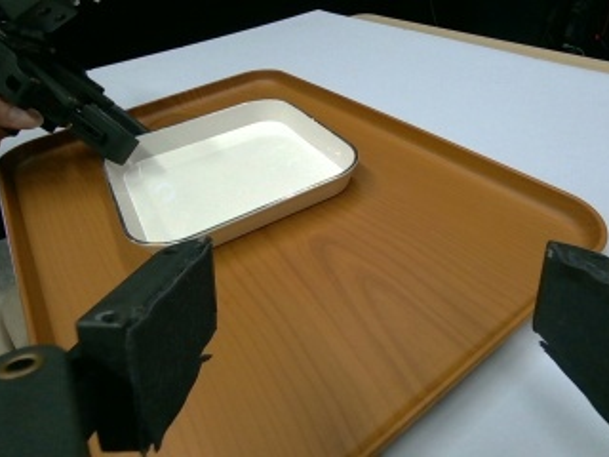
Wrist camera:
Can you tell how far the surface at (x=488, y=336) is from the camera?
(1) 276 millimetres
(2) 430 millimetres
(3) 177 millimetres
3
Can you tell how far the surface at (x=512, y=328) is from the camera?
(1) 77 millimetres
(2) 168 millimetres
2
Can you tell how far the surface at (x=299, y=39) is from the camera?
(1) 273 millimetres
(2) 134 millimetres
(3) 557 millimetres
3
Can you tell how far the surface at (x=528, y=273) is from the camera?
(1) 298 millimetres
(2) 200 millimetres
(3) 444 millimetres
2
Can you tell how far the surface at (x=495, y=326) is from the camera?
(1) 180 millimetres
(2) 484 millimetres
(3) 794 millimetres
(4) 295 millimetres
1
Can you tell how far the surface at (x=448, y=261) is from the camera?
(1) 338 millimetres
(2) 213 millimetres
2
